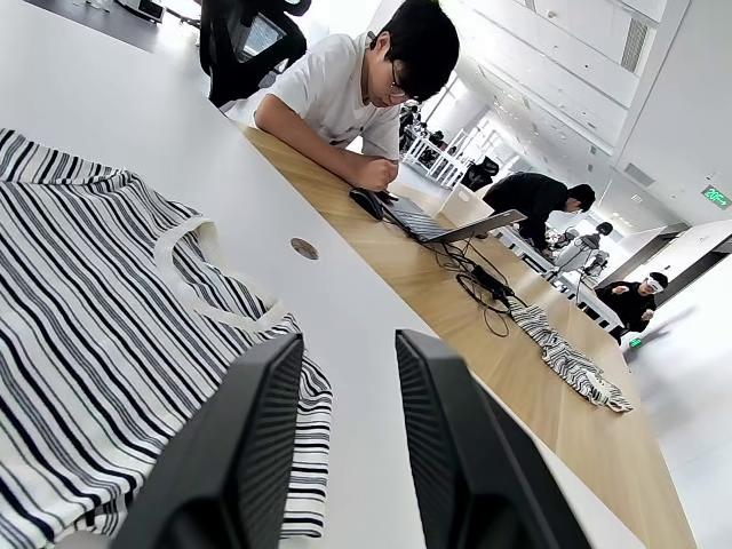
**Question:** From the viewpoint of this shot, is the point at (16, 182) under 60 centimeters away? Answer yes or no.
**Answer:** Yes.

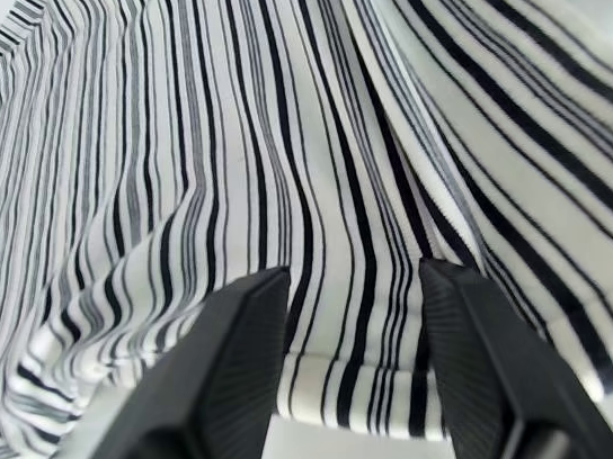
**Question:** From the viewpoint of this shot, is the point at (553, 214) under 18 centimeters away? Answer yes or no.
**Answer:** Yes.

